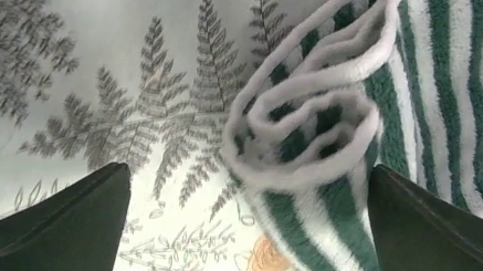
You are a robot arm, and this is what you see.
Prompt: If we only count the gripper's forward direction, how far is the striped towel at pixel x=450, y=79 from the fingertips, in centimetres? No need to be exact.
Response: 6

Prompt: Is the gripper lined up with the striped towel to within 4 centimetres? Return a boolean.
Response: False

